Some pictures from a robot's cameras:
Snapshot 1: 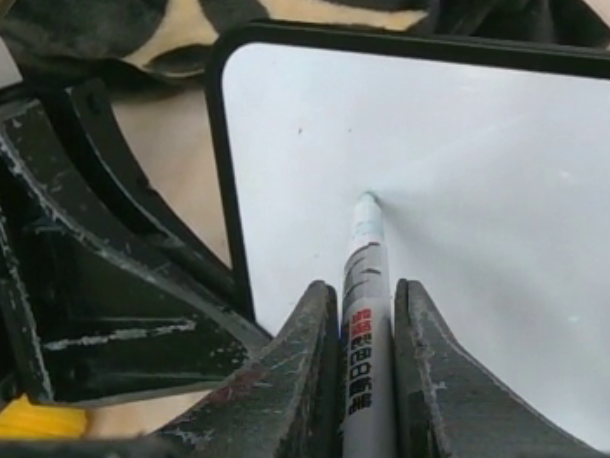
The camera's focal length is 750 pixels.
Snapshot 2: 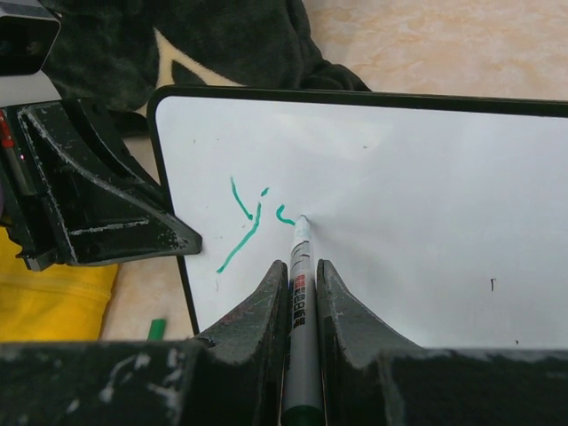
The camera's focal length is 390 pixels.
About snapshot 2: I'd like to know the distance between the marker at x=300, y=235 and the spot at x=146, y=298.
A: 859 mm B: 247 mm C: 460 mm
B: 247 mm
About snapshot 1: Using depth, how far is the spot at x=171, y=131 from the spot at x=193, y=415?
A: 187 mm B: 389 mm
B: 389 mm
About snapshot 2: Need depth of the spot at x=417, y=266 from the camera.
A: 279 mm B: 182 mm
B: 182 mm
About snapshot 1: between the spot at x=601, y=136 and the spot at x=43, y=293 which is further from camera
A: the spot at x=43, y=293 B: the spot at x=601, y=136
A: the spot at x=43, y=293
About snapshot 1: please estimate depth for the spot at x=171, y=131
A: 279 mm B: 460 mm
B: 460 mm
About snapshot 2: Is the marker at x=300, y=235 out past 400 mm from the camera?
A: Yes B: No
B: No
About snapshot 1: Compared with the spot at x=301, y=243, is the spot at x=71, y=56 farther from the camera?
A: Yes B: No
A: Yes
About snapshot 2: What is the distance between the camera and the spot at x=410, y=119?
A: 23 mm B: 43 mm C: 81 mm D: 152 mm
D: 152 mm
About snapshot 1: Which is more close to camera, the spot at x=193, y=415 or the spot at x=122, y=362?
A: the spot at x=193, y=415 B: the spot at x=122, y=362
A: the spot at x=193, y=415
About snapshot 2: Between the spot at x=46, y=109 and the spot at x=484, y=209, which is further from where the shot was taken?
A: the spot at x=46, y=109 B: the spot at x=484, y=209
A: the spot at x=46, y=109
